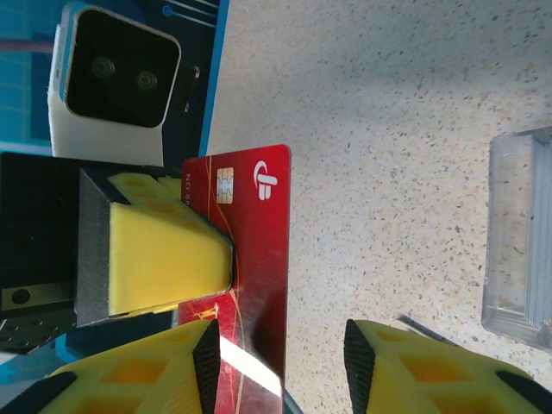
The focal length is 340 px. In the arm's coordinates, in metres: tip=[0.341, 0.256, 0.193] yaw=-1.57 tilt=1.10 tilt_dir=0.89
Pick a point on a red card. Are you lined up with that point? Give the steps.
Red card: at (254, 234)
Spot straight below the gripper: (282, 335)
Error right in the picture: about -0.002 m
Error up in the picture: about 0.028 m
Picture right, in the arm's axes = (cos(yaw), sin(yaw)) = (cos(-1.57), sin(-1.57)) = (0.001, -1.000)
Picture up, in the arm's axes = (-sin(yaw), cos(yaw)) = (1.000, 0.001)
Move = error right * picture right + error up * picture up = -0.002 * (0.001, -1.000) + 0.028 * (1.000, 0.001) = (0.028, 0.002) m
Goal = tip + move = (0.341, 0.256) + (0.028, 0.002) = (0.369, 0.258) m
Length of the move = sqrt(0.028^2 + 0.002^2) = 0.028 m
Lined up (within 0.02 m)? 0.028 >= 0.02, so no
